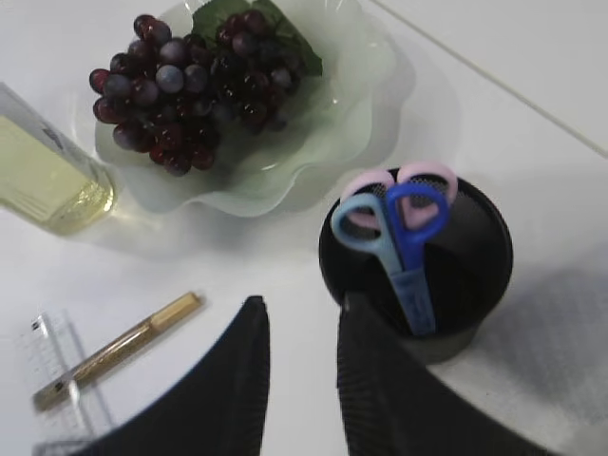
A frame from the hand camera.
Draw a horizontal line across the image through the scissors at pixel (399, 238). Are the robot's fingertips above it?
no

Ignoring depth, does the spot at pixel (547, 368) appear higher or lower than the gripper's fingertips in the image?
lower

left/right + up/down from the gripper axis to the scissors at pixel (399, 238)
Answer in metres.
0.048 metres to the right, then 0.030 metres down

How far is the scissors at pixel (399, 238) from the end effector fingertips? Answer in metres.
0.110 metres

